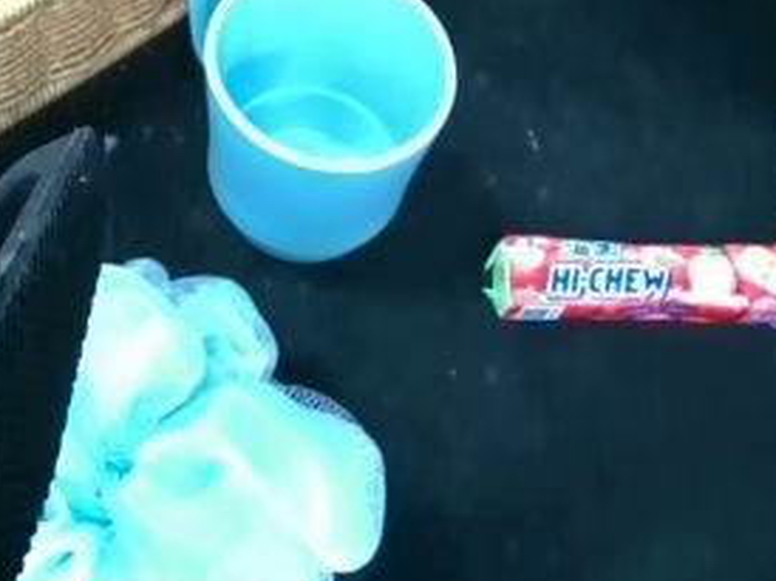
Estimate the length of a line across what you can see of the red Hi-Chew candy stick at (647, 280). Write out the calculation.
Physical size: about 2.9 cm
Opposite edges: (646, 319), (648, 245)
Size in pixels = sqrt((648 - 646)^2 + (319 - 245)^2) = 74 px
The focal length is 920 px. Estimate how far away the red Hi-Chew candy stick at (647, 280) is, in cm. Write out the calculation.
Distance from the camera = focal length * physical size / size in pixels = 920 * 2.9 / 74 = 36.1 cm
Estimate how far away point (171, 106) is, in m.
0.373
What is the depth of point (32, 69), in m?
0.341
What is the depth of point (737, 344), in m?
0.366
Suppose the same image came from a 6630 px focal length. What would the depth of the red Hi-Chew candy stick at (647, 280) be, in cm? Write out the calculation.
Distance from the camera = focal length * physical size / size in pixels = 6630 * 2.9 / 74 = 259.8 cm
